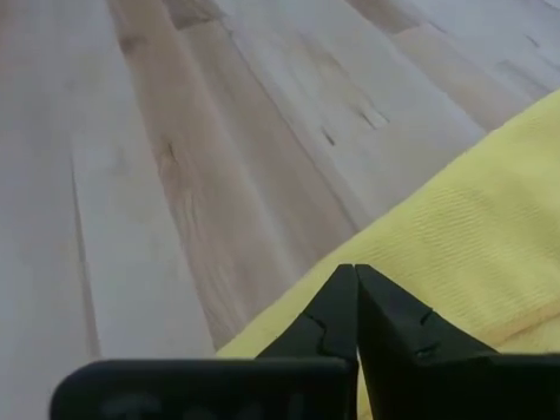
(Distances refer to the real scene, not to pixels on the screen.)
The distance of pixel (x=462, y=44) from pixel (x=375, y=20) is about 6.8 cm.
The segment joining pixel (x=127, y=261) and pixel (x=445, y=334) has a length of 16.0 cm.
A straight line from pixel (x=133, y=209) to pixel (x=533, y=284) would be 19.5 cm long.
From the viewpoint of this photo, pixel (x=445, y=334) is 6.3 cm away.
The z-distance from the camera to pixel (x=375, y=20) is 28.4 cm.
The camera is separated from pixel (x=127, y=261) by 18.9 cm.
